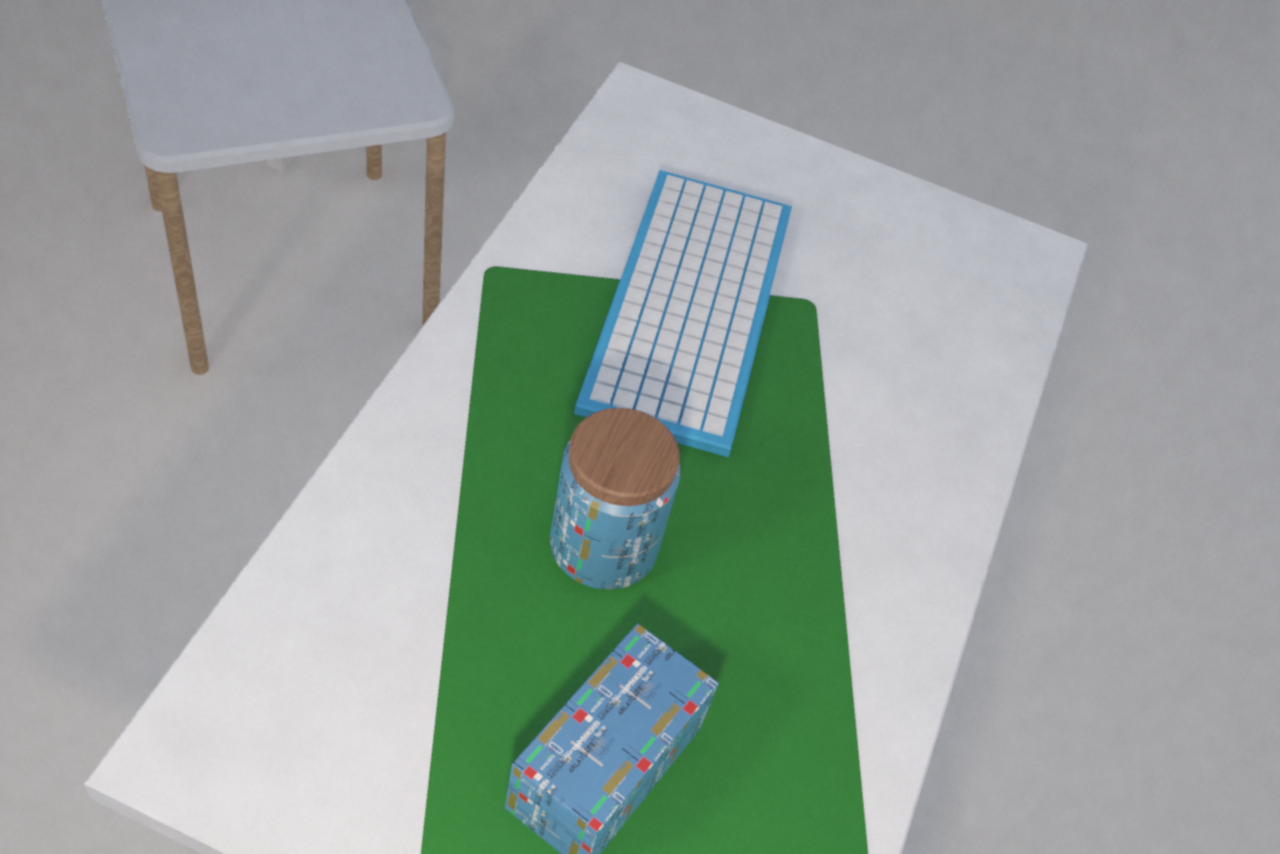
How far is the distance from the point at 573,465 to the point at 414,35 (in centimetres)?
131.1

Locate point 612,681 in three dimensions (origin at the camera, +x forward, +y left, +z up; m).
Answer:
(0.888, 0.018, -0.166)

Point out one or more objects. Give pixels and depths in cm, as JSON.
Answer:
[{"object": "jar", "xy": [614, 497], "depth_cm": 91.9}]

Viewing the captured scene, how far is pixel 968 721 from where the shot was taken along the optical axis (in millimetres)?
1998

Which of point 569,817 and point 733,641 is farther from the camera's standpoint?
point 733,641

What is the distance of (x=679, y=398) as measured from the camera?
3.652 ft

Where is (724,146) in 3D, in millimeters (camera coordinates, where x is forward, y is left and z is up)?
(1339, -83, 276)

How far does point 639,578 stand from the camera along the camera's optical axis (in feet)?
3.32

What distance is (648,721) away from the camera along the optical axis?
874 millimetres

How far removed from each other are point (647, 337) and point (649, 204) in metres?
0.17

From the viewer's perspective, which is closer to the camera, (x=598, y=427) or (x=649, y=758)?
(x=649, y=758)

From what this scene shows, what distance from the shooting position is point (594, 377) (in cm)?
111.8

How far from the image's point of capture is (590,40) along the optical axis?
9.327ft

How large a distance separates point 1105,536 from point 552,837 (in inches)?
62.80

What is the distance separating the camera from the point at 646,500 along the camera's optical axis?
0.93 m

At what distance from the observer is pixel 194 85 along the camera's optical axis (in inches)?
75.28

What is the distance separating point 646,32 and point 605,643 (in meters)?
2.15

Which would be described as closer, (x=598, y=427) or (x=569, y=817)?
(x=569, y=817)
